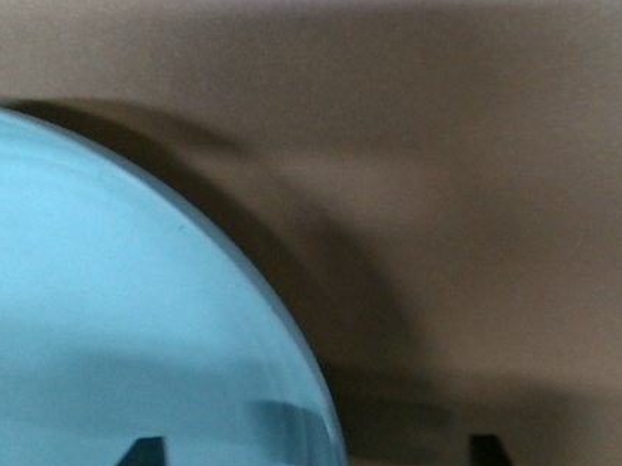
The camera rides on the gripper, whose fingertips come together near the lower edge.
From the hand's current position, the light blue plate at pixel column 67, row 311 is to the left.
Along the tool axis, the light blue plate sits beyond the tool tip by 1.1 centimetres.
